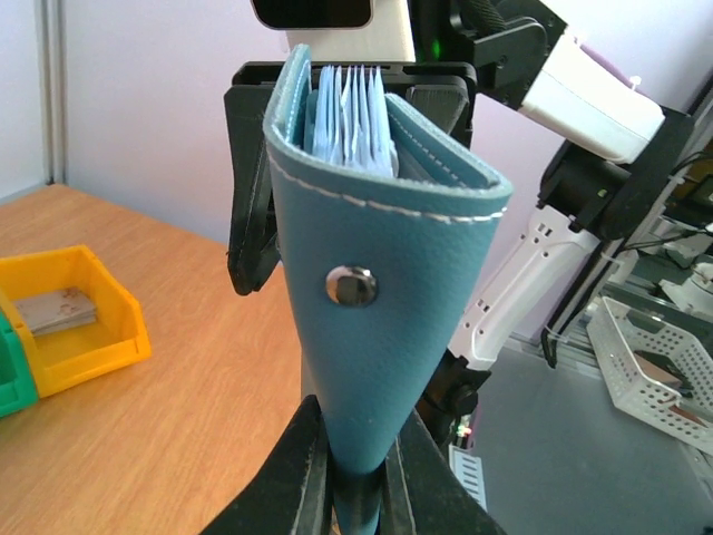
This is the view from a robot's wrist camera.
**Guess how far the yellow-orange bin at (x=68, y=323) is from the lens. [inches] Just the number.**
21.5

**What's the depth to point (x=491, y=127) in inches? Just the number.**
26.7

**Any idea how far point (x=568, y=283) is from point (x=45, y=346) in inches? Just the number.**
32.3

**Please estimate how far the yellow-orange bin at (x=68, y=323) lies from point (x=238, y=18). [inches] Just the number.**
19.9

